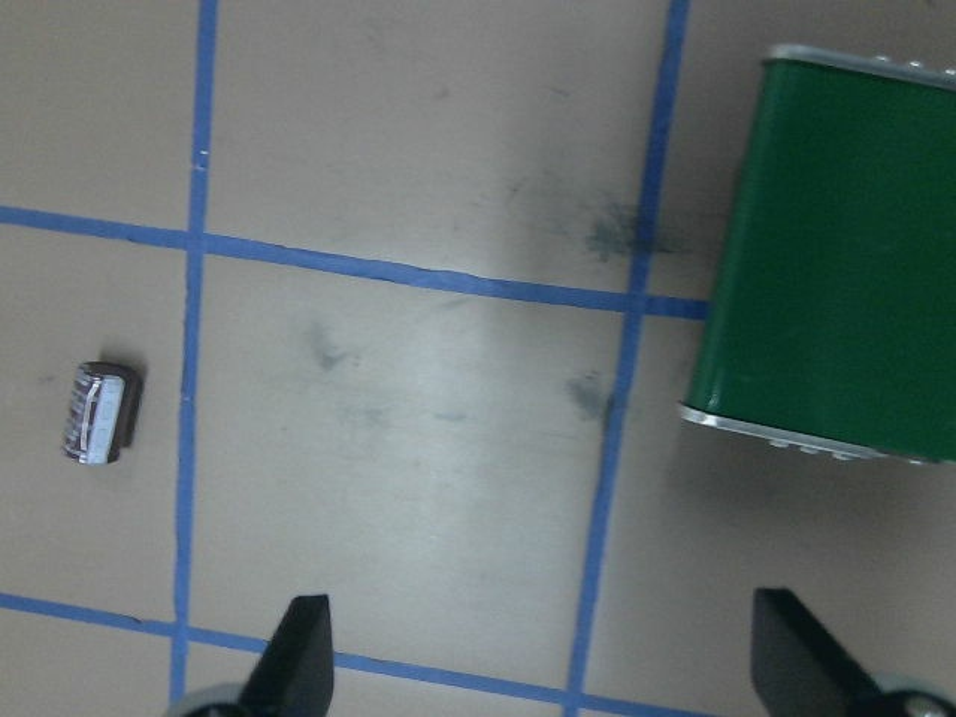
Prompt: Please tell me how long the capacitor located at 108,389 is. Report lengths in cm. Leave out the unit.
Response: 5.6

